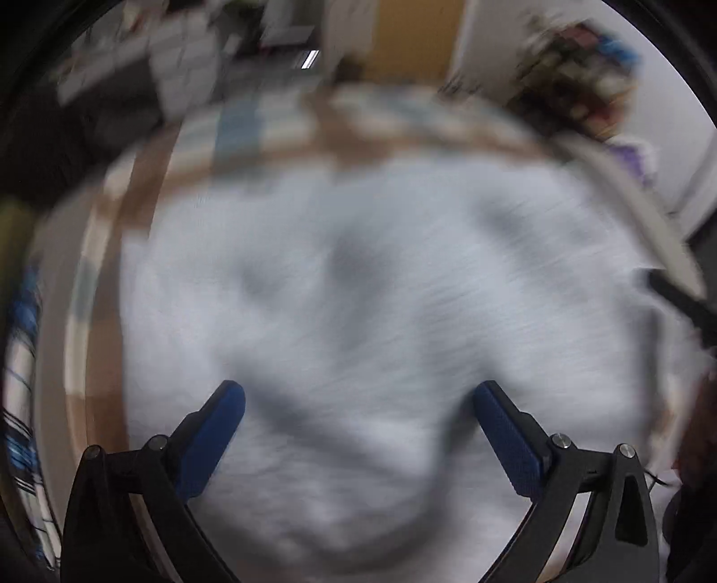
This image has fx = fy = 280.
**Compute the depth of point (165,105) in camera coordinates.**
I'd estimate 85.4 cm.

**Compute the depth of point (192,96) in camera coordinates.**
I'd estimate 89.4 cm.

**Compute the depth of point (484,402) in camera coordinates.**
I'd estimate 10.4 cm.

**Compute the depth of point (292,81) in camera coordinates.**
I'd estimate 92.2 cm.

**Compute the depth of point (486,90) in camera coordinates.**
I'd estimate 143.2 cm.

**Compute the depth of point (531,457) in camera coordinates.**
I'd estimate 6.2 cm.

